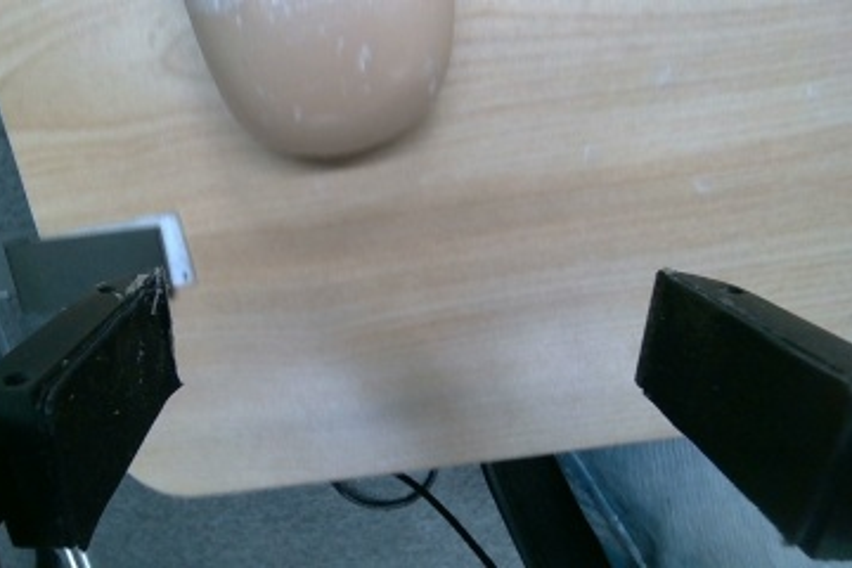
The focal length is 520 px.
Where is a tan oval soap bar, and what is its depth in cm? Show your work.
Pixel: (325, 65)
Endpoints: (214, 78), (441, 78)
Size in pixels = 441 - 214 = 227 px
True size: about 4.9 cm
Depth = focal length * true size / size in pixels = 520 * 4.9 / 227 = 11.2 cm
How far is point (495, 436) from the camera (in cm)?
14.9
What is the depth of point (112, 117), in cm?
13.3
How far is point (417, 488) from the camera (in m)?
0.97
